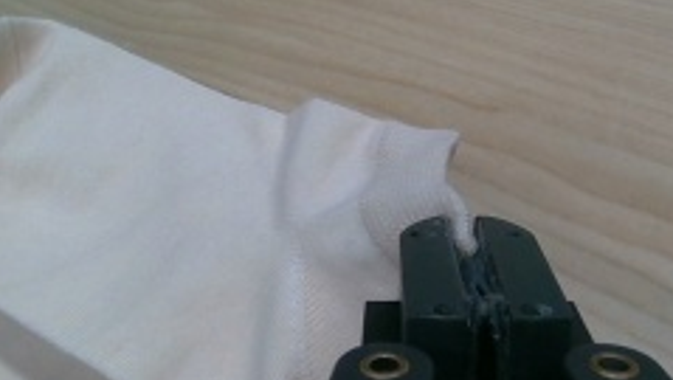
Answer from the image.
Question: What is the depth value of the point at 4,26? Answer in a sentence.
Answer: Measured from the camera, the point at 4,26 is 189 mm away.

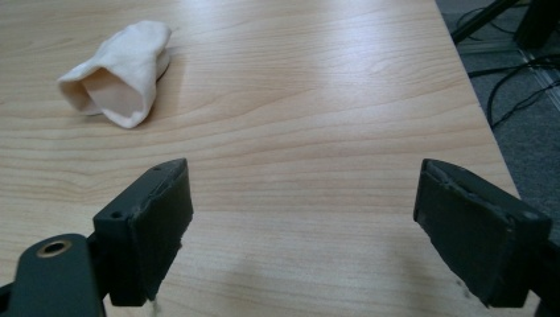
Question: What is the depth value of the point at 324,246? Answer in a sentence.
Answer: Measured from the camera, the point at 324,246 is 116 mm away.

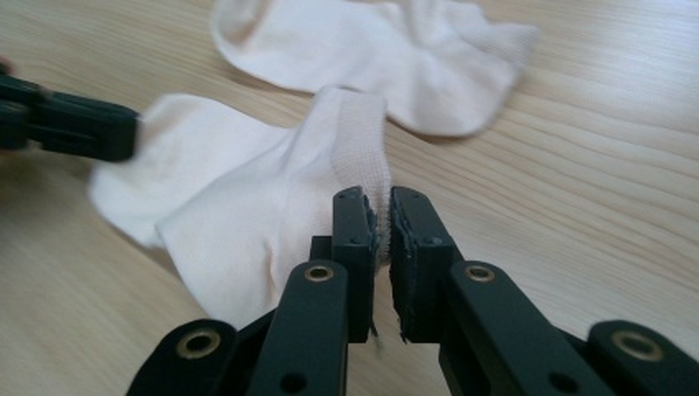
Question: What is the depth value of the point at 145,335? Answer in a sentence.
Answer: Measured from the camera, the point at 145,335 is 145 mm away.

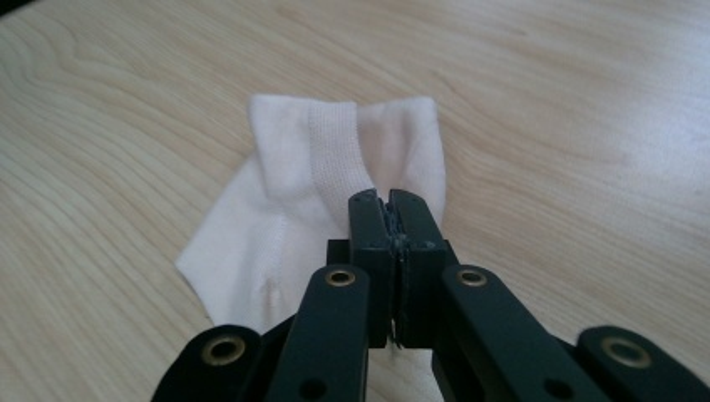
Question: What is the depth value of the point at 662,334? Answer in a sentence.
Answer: Measured from the camera, the point at 662,334 is 116 mm away.

